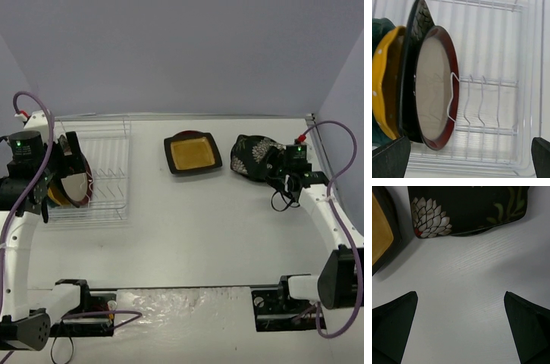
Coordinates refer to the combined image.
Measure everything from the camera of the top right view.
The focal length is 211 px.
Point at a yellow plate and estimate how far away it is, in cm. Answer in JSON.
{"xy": [380, 86], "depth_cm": 25.8}
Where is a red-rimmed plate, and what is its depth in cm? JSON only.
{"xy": [435, 86], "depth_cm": 37.0}
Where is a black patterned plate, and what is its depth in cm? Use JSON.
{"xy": [413, 54], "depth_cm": 26.0}
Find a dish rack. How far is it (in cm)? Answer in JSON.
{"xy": [491, 38], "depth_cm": 49.5}
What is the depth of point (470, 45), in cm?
48.6
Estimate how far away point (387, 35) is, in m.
0.287
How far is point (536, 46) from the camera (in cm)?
50.2
